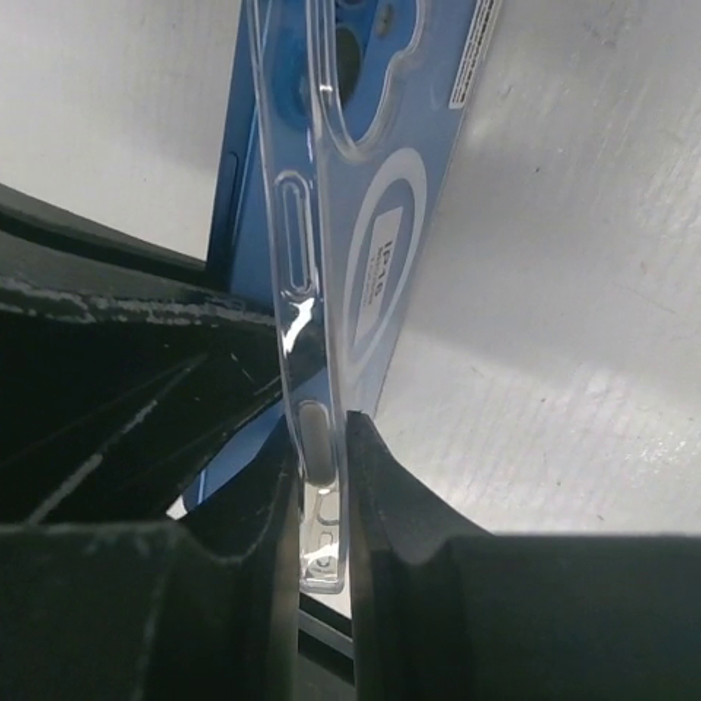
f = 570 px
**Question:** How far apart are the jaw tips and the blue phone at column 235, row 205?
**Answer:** 2.4 in

